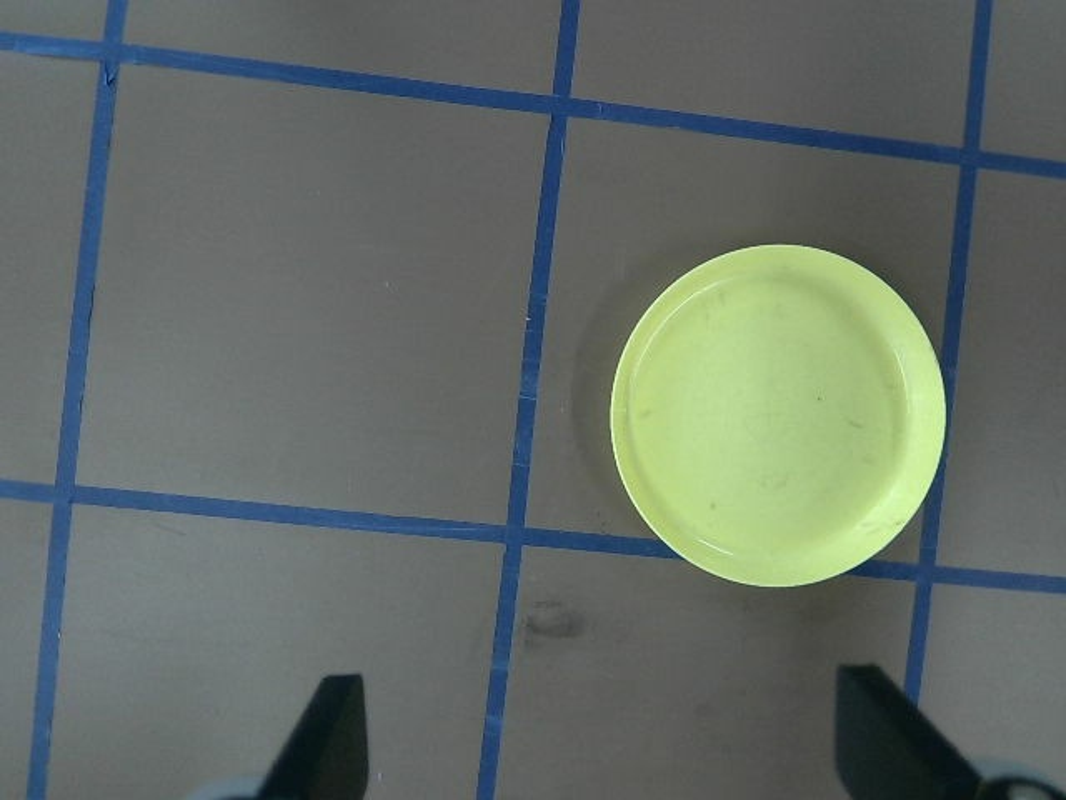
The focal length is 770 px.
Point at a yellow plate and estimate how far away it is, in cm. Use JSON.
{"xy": [778, 392], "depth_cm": 42.8}
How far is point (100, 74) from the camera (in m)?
0.41
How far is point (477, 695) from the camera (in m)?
0.43
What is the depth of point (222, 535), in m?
0.42
